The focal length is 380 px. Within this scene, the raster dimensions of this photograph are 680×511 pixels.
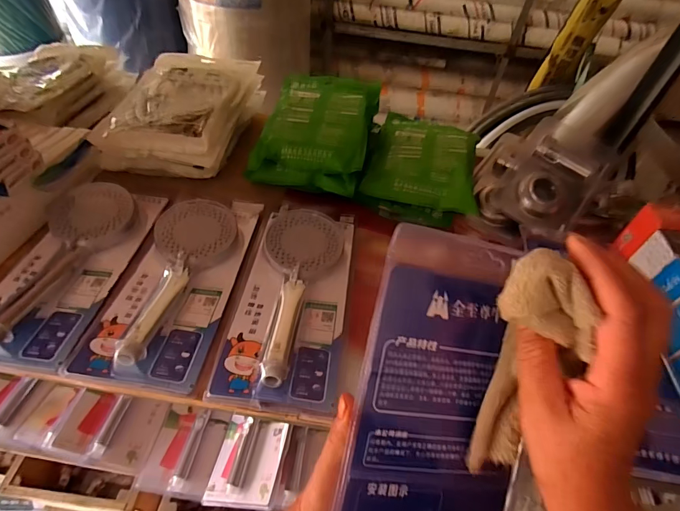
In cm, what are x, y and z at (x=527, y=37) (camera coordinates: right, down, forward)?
(114.4, -132.7, 230.6)

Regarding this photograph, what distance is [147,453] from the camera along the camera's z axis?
0.79 metres

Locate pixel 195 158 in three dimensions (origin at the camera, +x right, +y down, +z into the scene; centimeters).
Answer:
(-22.0, -14.7, 57.5)

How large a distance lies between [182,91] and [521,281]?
25.86 inches

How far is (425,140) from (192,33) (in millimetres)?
1622

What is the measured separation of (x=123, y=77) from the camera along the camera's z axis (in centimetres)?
80.6

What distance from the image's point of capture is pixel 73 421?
2.451 feet

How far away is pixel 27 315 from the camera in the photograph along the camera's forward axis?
0.41m

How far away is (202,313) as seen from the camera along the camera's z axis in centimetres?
45.2

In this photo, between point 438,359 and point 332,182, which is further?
point 332,182

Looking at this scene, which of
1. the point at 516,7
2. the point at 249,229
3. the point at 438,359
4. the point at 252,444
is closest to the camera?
the point at 438,359

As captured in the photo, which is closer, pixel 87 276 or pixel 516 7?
pixel 87 276

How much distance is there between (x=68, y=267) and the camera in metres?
0.48

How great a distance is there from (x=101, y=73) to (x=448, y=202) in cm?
72.4

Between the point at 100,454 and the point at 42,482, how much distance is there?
17.09 inches

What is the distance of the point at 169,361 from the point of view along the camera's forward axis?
1.317 ft

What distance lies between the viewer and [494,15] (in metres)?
2.26

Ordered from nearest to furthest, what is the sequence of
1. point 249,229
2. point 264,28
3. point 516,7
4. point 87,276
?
point 87,276 → point 249,229 → point 264,28 → point 516,7

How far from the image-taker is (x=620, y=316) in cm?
19.1

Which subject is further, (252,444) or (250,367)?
(252,444)

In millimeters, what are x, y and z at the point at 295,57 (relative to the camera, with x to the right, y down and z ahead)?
(-220, -980, 1869)

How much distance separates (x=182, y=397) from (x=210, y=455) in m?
0.51

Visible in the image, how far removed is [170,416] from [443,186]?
2.471ft
